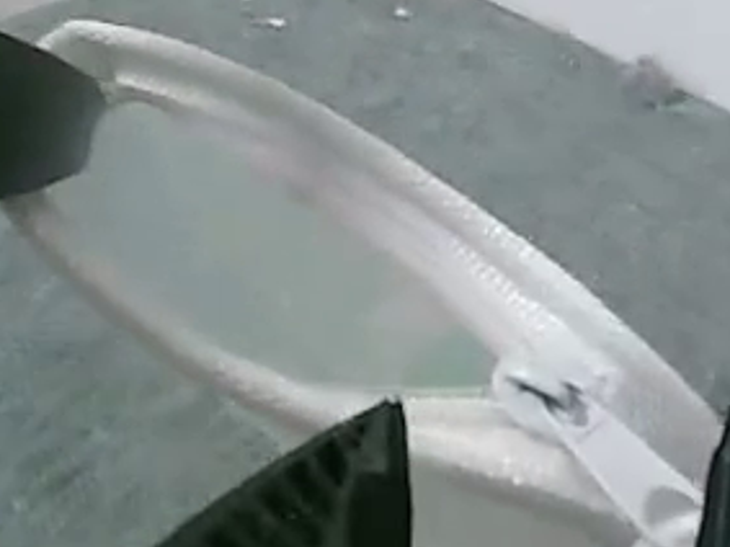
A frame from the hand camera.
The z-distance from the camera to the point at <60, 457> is 373 mm.
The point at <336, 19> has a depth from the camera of 587 mm.
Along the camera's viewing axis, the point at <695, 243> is 440 mm out.
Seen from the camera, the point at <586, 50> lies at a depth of 565 mm.
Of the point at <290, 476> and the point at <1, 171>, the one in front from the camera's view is the point at <290, 476>.
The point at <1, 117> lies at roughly 149 mm from the camera.
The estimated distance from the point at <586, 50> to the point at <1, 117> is 453 mm.
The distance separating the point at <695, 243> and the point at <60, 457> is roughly 239 mm.
